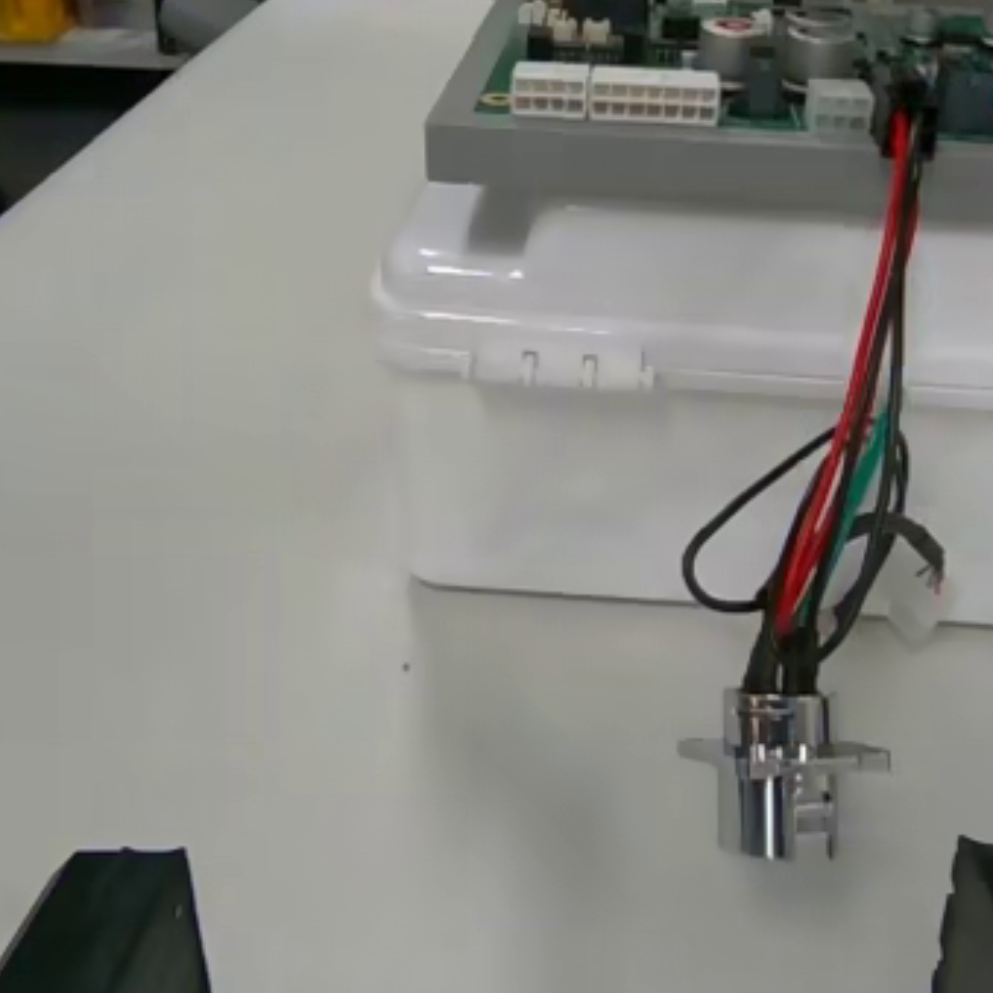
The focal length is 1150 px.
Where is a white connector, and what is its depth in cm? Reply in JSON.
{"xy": [645, 95], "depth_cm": 28.7}
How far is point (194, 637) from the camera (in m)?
0.32
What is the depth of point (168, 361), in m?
0.45
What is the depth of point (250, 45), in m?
0.84
